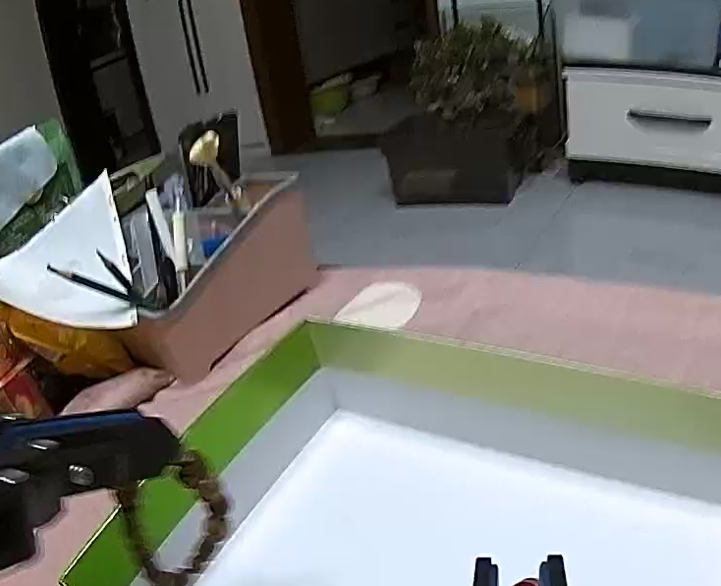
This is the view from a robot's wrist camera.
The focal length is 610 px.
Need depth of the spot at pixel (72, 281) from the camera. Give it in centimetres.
42.5 cm
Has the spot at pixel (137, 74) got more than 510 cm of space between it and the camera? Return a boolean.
False
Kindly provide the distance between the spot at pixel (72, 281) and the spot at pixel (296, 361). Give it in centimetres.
20.5 cm
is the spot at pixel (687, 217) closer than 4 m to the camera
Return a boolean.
True
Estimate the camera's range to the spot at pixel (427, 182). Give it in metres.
1.805 m
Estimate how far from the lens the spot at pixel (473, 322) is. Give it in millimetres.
442 mm
